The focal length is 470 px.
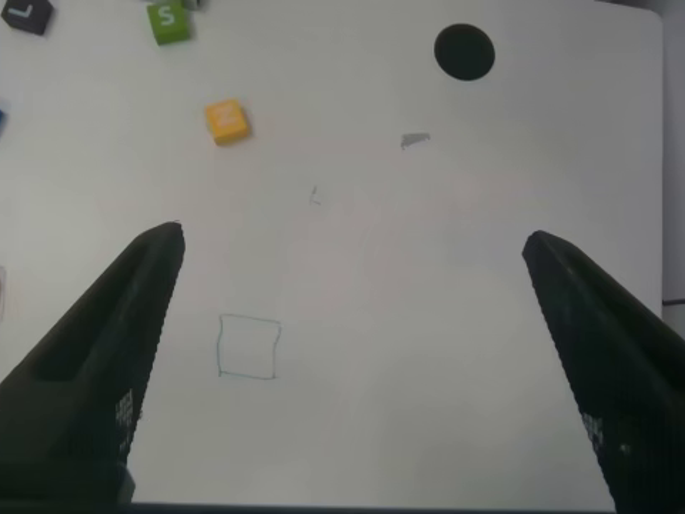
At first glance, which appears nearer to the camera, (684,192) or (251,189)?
(251,189)

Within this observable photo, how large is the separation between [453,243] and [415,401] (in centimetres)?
13.9

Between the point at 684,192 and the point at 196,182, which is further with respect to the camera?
the point at 684,192

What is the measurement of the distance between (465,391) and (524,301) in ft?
0.310

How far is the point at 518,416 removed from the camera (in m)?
0.395

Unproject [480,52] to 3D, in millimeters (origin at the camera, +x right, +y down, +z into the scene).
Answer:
(130, -194, 447)

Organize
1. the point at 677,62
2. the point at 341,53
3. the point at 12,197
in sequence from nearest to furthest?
1. the point at 12,197
2. the point at 341,53
3. the point at 677,62

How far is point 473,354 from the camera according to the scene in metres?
0.399

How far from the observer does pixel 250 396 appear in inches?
14.52

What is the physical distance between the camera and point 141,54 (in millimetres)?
402

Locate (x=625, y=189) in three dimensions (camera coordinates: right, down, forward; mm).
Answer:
(262, -63, 442)

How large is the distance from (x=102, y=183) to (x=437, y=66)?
0.318 m

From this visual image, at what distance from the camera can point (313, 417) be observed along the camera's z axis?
0.373 m

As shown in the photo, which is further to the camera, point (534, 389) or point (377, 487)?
point (534, 389)

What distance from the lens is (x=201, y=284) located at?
0.378 m

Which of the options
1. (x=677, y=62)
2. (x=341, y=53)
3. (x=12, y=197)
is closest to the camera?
(x=12, y=197)

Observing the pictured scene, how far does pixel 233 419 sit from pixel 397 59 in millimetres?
349

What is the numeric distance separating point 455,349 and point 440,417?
58 millimetres

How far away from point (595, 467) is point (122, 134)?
492mm

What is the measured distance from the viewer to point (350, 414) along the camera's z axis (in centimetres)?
37.7

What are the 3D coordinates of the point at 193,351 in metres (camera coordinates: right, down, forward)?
(-0.121, 0.077, 0.368)

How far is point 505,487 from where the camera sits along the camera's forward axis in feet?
1.260

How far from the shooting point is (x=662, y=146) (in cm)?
46.7
